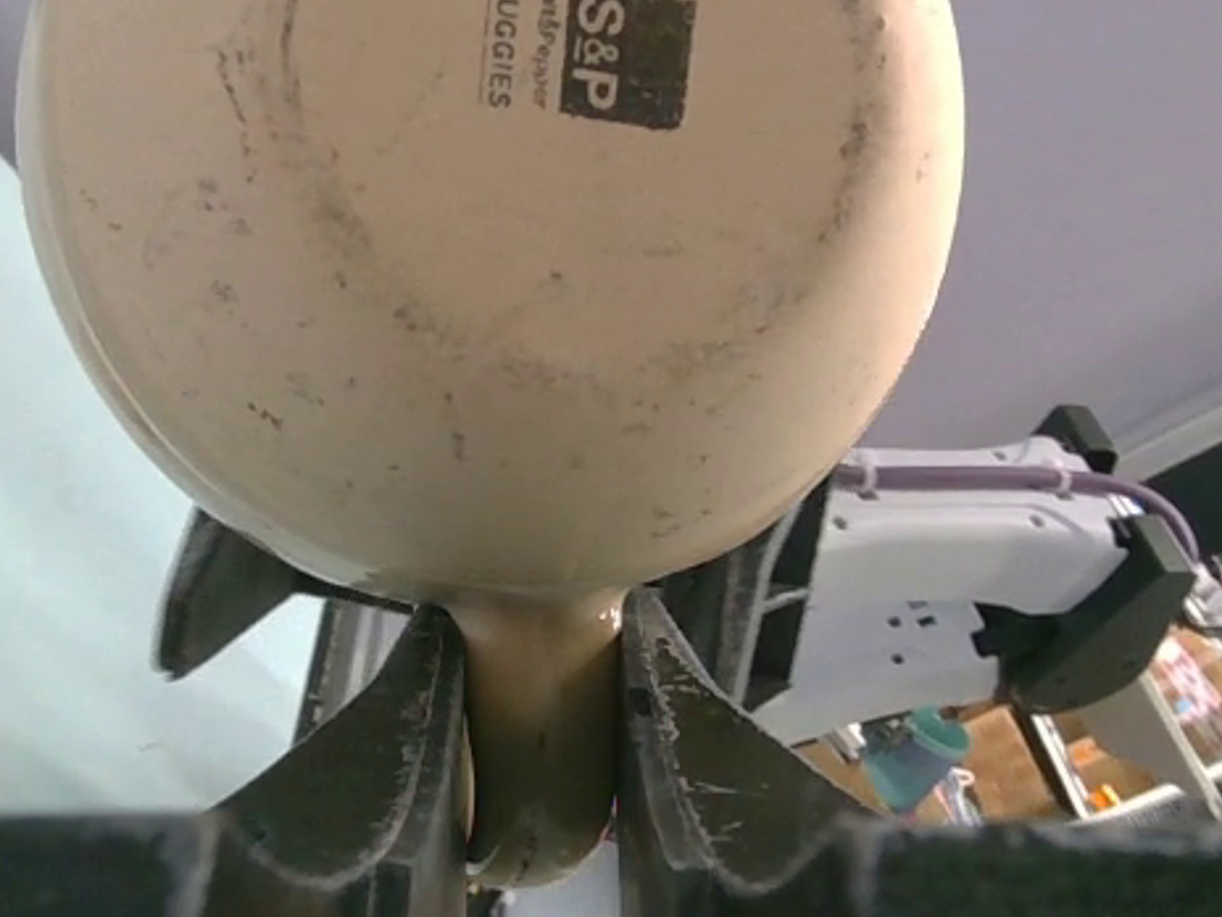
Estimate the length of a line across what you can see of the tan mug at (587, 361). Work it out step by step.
Real span ≈ 6.9 cm
Opposite edges: (82, 361), (904, 361)
Span in the image = 904 − 82 = 822 px
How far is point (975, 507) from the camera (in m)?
0.440
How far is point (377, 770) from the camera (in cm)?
8.6
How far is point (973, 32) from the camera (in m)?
0.679
